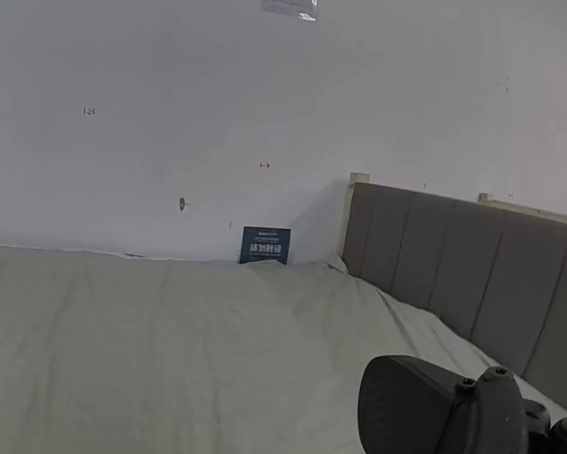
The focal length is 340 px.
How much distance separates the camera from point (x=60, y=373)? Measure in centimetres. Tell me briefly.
The camera is separated from point (x=60, y=373) by 39.3 cm.
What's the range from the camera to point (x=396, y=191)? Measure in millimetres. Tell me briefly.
From where the picture was taken, point (x=396, y=191) is about 993 mm away.
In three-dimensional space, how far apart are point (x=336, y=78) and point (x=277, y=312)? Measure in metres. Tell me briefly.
The Euclidean distance from point (x=336, y=78) to point (x=277, y=312) measures 0.898 m.
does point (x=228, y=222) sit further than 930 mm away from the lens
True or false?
true
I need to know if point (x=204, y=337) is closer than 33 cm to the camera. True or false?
false
